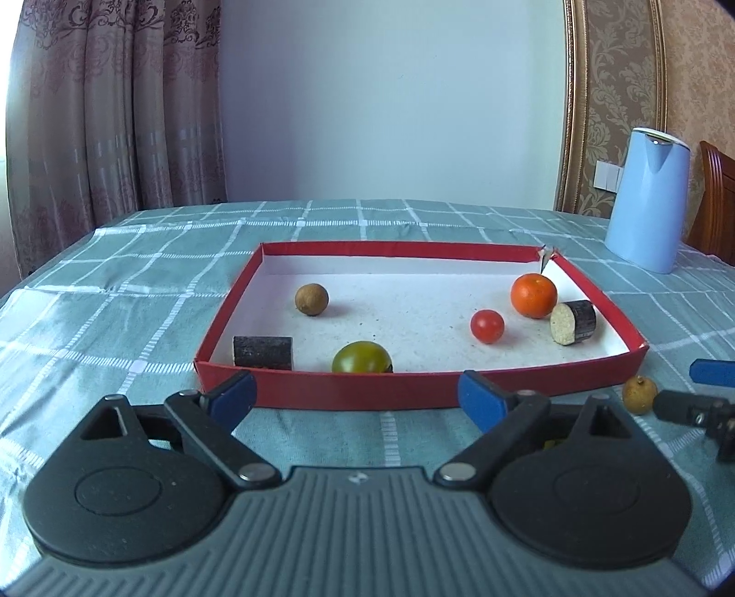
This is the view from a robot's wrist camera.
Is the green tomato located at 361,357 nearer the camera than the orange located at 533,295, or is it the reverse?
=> green tomato
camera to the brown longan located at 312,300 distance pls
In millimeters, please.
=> 265
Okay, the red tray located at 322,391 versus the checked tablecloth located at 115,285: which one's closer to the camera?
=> red tray
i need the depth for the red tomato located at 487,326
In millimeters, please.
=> 241
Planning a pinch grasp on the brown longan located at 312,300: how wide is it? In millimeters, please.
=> 27
